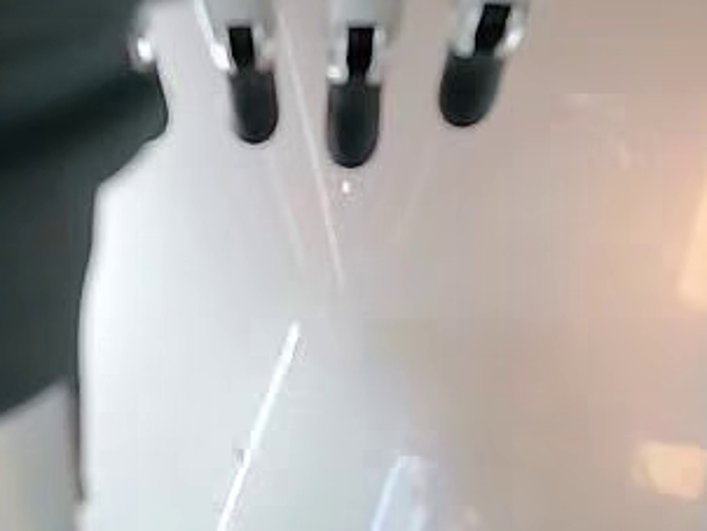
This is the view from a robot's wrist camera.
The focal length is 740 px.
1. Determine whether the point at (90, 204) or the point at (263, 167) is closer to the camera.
point at (90, 204)
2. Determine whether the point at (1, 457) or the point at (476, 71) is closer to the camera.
point at (1, 457)
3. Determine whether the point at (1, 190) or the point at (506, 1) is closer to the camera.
point at (1, 190)
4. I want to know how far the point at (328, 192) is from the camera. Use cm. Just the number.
29.5
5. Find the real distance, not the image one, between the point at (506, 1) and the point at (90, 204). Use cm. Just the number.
11.3
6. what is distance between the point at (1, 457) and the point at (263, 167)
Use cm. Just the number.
24.3
